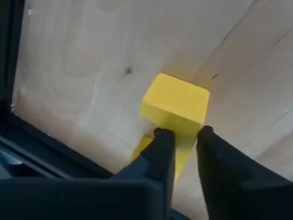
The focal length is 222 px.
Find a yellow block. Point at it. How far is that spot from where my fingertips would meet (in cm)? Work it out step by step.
Where the fingertips would meet: pixel (185, 137), depth ≈ 11.0 cm
Yellow block: pixel (175, 102), depth ≈ 10.1 cm
Ahead = object depth - fingertip depth = 10.1 - 11.0 = -0.9 cm
Right of the fingertips ≈ -0.6 cm
Down from the fingertips ≈ -1.7 cm
Distance = √(ahead² + right² + down²) = √((-0.9)² + (-0.6)² + (-1.7)²) = 2.0 cm
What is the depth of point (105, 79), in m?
0.131
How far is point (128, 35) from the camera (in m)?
0.113
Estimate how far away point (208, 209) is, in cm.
8.4
